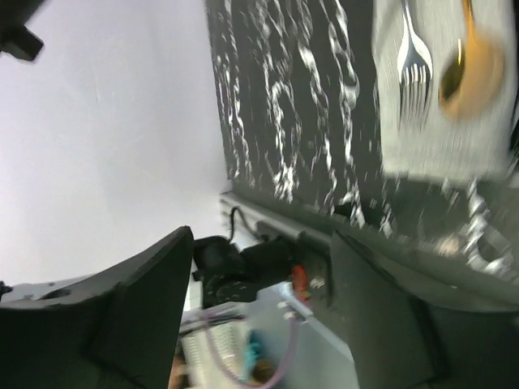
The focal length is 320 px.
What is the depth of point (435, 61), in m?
0.197
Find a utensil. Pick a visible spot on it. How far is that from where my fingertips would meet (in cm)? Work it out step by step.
Where the fingertips would meet: at (258, 239), depth ≈ 14.9 cm
Utensil: at (413, 60), depth ≈ 20.5 cm
Ahead = object depth - fingertip depth = 20.5 - 14.9 = 5.6 cm
Right of the fingertips ≈ 10.0 cm
Down from the fingertips ≈ -10.9 cm
Distance = sqrt(ahead^2 + right^2 + down^2) = sqrt(5.6^2 + 10.0^2 + (-10.9)^2) = 15.8 cm
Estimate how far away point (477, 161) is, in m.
0.179
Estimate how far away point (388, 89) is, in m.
0.224
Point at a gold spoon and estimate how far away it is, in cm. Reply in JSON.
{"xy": [473, 77], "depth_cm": 17.5}
